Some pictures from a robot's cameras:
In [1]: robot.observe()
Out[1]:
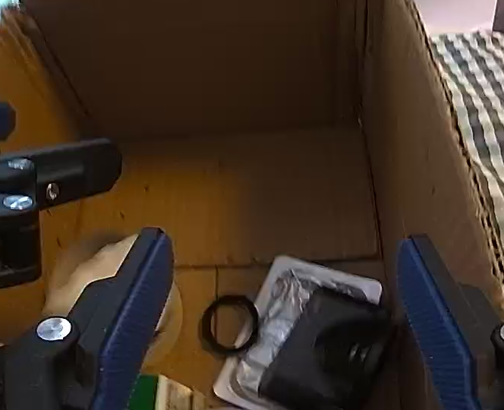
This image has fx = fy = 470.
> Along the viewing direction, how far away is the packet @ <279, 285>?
It's about 10.9 in away.
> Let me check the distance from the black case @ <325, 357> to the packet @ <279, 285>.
Approximately 2.3 in.
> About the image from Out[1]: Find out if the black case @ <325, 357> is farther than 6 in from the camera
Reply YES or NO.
YES
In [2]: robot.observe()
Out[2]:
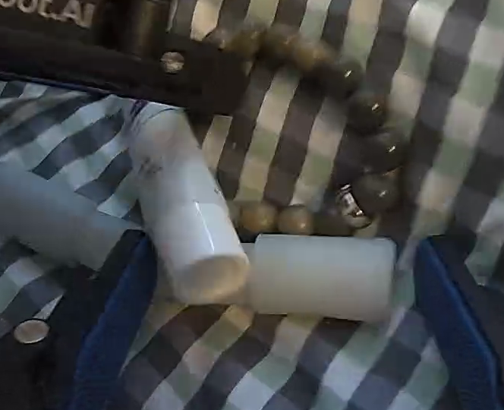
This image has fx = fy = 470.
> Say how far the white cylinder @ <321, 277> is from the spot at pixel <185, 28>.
Roughly 3.5 in.
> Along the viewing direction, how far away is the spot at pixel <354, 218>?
4.7 in.
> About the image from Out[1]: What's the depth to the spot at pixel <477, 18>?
Depth: 62.8 in.
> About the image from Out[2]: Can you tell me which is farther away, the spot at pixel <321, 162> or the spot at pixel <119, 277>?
The farther one is the spot at pixel <321, 162>.
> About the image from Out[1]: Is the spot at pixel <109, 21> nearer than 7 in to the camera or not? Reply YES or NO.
NO
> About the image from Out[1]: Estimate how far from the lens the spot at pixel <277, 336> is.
It's roughly 10.1 in from the lens.
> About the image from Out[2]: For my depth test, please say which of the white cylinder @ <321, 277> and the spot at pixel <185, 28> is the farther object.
The spot at pixel <185, 28> is deeper.
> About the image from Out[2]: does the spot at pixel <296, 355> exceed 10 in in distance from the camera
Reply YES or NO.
NO
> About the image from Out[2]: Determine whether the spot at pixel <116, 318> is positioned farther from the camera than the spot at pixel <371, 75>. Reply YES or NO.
NO
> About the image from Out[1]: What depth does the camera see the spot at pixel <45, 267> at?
Depth: 10.8 in.
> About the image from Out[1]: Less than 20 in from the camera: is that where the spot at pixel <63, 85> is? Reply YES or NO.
YES
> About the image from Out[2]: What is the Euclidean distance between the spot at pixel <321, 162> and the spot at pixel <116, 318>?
Looks like 2.6 in.
